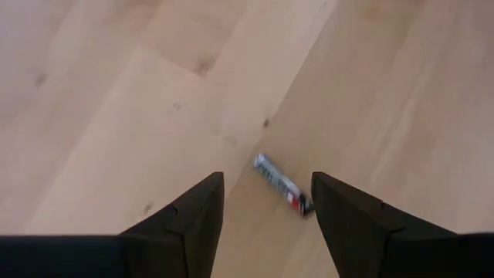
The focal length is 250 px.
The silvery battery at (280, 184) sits 5 cm from the gripper's fingertips.
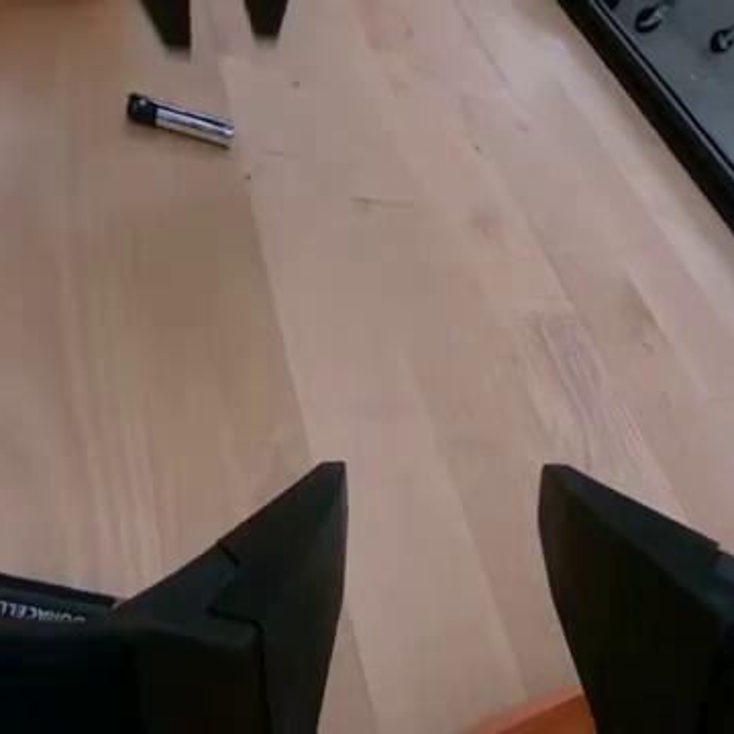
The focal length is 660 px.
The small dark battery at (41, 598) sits 10 cm from the gripper's fingertips.
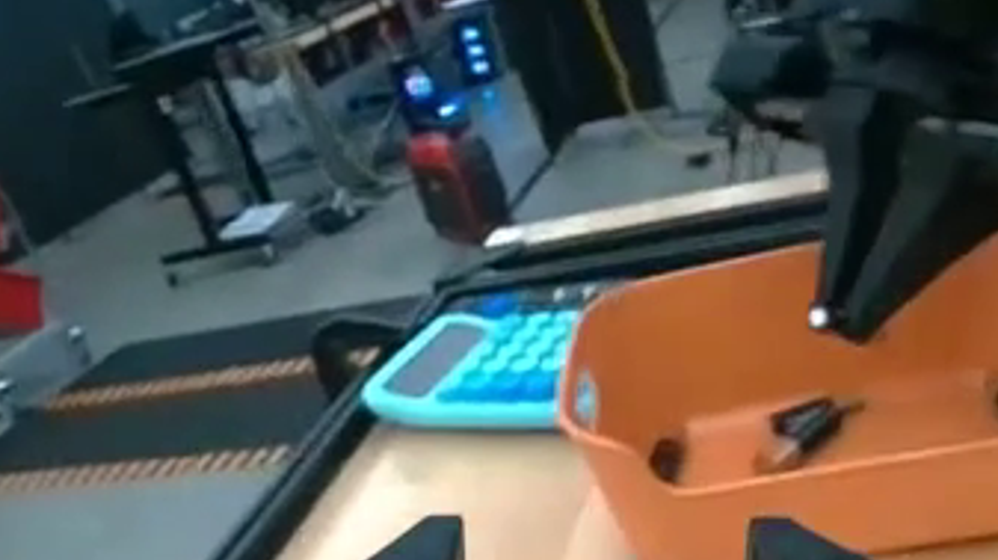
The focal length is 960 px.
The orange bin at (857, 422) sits 36 cm from the gripper's fingertips.
